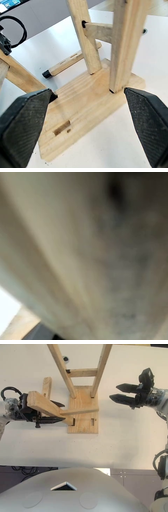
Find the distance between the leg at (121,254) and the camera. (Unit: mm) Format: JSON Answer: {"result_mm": 41}
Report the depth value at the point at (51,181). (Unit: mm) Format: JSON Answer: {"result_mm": 44}
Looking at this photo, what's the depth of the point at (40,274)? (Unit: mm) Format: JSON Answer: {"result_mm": 49}
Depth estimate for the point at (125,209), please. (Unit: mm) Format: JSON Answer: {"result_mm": 38}
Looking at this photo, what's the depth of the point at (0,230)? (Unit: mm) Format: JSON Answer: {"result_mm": 41}
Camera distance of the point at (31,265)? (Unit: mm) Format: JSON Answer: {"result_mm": 47}
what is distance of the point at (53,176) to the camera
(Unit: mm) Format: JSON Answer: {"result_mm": 42}
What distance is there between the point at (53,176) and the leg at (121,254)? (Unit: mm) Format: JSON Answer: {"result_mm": 24}
